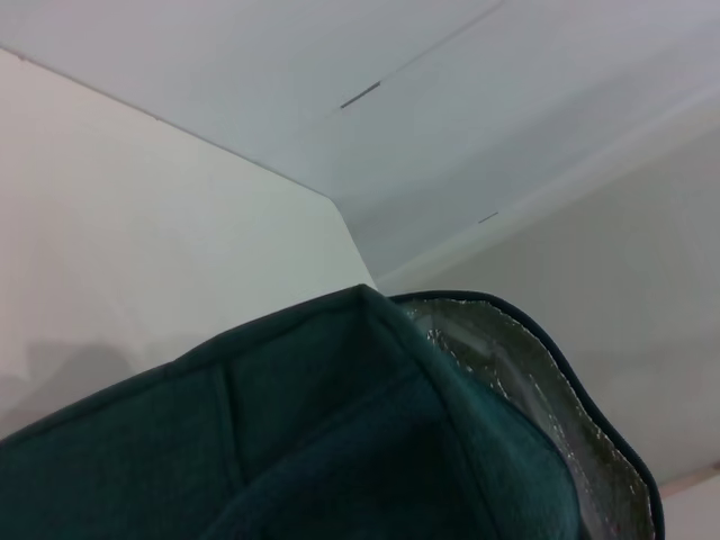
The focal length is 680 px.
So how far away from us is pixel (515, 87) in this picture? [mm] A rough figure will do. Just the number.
767

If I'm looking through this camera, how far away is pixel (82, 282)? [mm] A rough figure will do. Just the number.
364

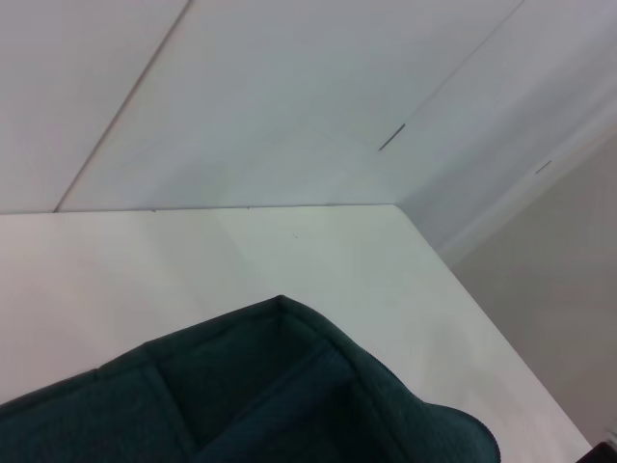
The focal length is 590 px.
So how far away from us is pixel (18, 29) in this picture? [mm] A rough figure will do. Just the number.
305

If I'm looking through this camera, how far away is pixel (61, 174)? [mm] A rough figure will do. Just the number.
419

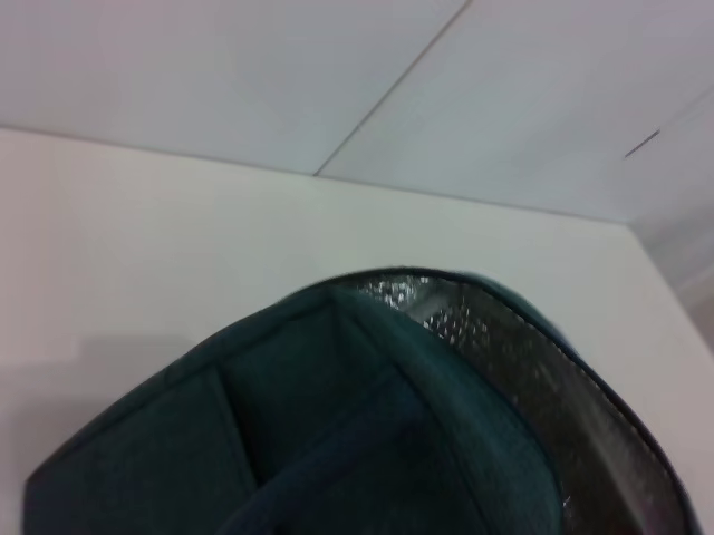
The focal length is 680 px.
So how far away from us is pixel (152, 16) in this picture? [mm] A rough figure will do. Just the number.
366

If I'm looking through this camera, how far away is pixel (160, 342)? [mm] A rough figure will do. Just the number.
378

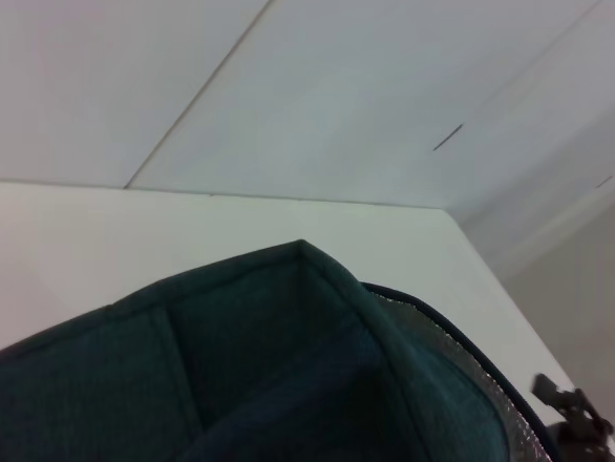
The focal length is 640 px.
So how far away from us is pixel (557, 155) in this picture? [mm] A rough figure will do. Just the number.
1016

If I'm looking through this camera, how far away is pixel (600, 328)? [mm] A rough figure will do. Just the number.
1627

